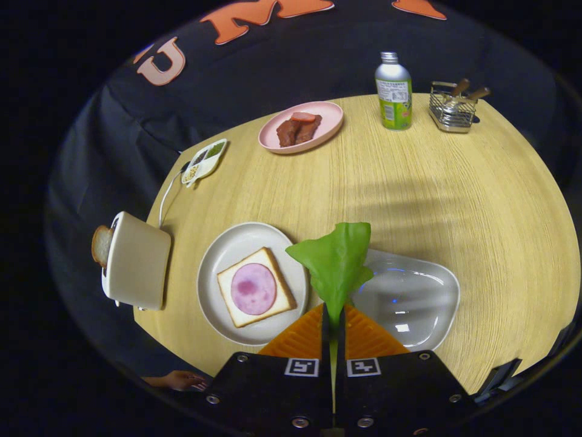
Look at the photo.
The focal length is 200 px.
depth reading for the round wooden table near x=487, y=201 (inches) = 7
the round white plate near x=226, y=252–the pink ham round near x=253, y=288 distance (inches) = 4
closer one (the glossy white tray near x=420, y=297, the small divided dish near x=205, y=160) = glossy white tray
